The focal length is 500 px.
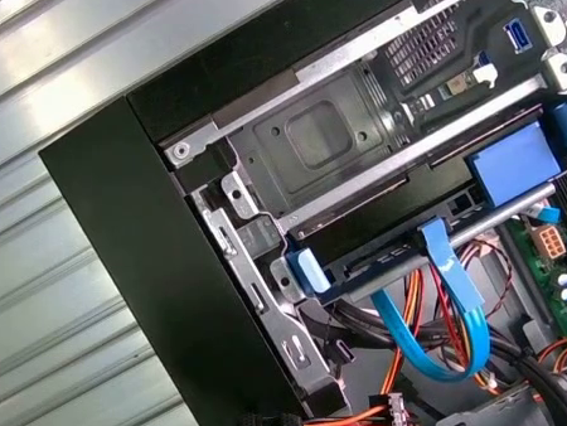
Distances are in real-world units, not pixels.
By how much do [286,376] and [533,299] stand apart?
23.6 centimetres

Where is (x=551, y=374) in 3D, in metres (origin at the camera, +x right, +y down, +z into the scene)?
(0.150, 0.091, 0.285)

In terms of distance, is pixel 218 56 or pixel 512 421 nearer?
pixel 218 56

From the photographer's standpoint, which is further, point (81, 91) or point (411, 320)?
point (81, 91)

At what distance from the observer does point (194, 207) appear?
16.9 cm

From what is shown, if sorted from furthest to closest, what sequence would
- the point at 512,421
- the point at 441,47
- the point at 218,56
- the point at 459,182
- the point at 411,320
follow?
the point at 512,421
the point at 411,320
the point at 441,47
the point at 459,182
the point at 218,56

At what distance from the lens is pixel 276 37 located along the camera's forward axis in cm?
16.2

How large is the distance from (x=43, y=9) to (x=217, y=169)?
244 mm

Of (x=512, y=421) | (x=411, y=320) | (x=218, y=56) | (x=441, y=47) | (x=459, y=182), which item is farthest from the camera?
(x=512, y=421)

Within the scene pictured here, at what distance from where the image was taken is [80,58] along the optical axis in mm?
331

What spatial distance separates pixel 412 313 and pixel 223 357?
0.453ft

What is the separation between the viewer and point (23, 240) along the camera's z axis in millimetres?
333

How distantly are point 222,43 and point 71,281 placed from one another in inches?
9.40

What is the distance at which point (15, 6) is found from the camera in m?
0.326

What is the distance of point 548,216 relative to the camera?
0.922 ft

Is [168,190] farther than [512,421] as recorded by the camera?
No

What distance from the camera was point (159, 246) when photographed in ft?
0.536

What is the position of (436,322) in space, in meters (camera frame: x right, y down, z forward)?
(0.087, 0.063, 0.290)

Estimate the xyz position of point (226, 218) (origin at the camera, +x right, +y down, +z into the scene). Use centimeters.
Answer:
(-2.0, 0.2, 16.9)

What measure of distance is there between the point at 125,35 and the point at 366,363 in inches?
10.85

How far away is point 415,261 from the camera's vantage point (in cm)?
19.0

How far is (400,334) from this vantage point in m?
0.227

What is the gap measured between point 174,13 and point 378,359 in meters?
0.272
